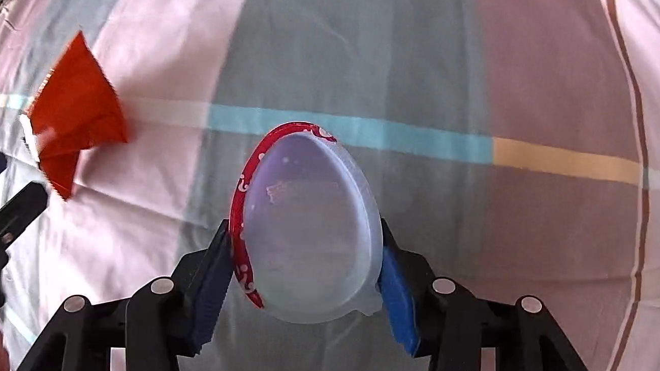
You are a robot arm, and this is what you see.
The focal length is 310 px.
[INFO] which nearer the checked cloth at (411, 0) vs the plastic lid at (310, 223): plastic lid
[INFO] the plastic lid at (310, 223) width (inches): 2.0
